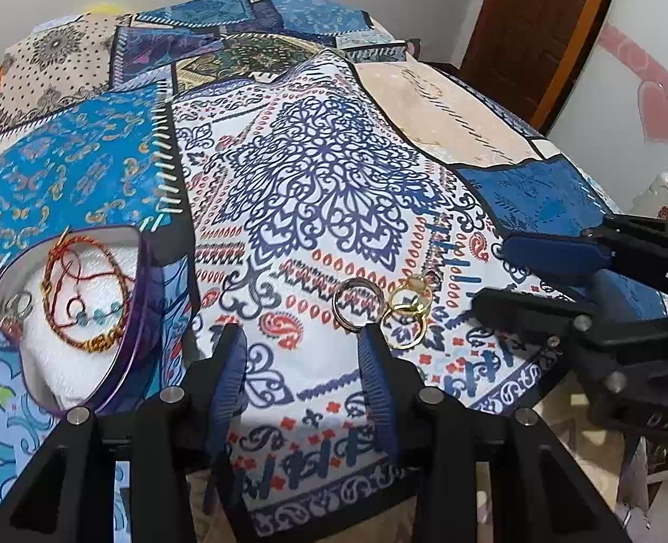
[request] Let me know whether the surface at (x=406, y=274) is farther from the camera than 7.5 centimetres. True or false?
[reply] true
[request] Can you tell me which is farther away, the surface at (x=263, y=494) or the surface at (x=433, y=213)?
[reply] Farther: the surface at (x=433, y=213)
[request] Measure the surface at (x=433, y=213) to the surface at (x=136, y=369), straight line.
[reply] That's roughly 16.1 centimetres.
